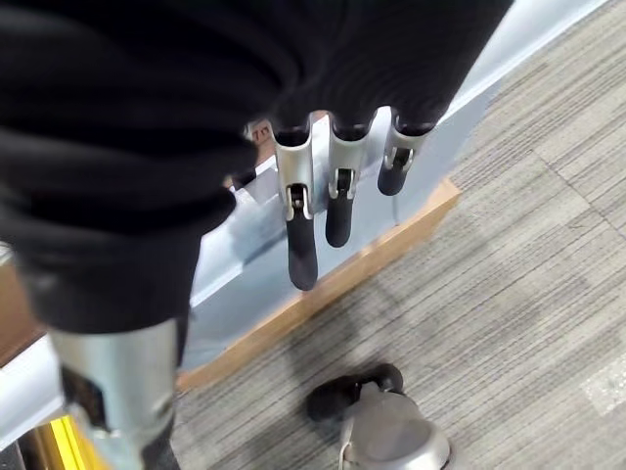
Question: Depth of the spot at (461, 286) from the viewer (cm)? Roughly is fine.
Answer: 59 centimeters

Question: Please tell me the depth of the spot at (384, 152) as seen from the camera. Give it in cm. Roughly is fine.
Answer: 13 centimeters

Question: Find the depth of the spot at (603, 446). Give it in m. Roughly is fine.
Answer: 0.48 meters

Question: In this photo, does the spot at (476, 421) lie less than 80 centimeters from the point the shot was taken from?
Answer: yes

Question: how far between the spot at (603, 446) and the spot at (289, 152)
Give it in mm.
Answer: 708 millimeters

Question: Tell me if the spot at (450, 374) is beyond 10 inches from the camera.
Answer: yes

